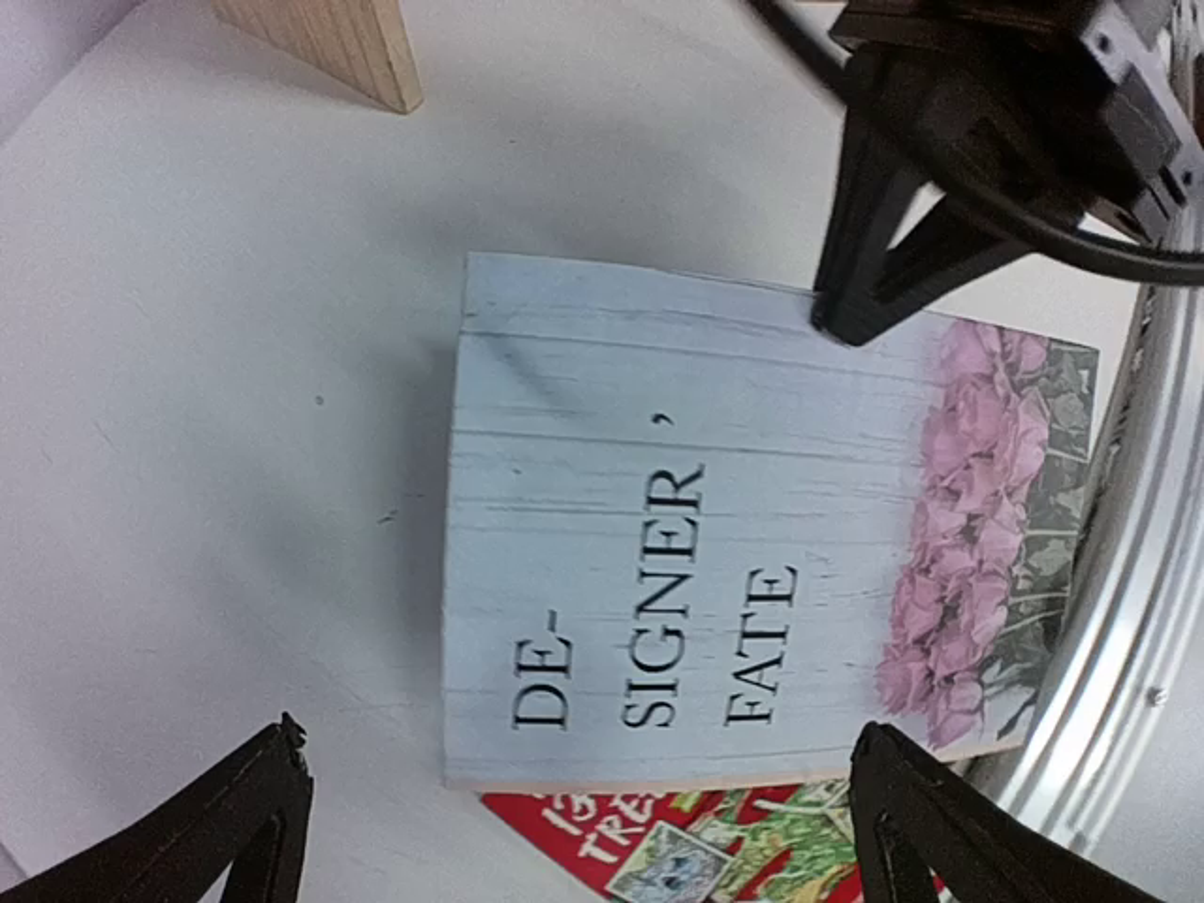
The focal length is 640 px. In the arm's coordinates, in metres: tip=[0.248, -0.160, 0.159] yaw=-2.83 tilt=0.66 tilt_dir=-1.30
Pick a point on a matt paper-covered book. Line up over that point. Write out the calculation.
Matt paper-covered book: at (640, 473)
Spot straight below the gripper: (575, 688)
Error right in the image ≈ 0.017 m
Error up in the image ≈ 0.060 m
Image right, in the arm's axes = (cos(yaw), sin(yaw)) = (cos(-2.83), sin(-2.83)) = (-0.952, -0.307)
Image up, in the arm's axes = (-sin(yaw), cos(yaw)) = (0.307, -0.952)
Move = error right × image right + error up × image up = 0.017 × (-0.952, -0.307) + 0.060 × (0.307, -0.952) = (0.002, -0.062) m
New position = tip + move = (0.248, -0.160) + (0.002, -0.062) = (0.250, -0.222) m
Length of the move = √(0.002² + (-0.062)²) = 0.062 m
Lined up to begin with (within 0.02 m)? 0.062 ≥ 0.02, so no
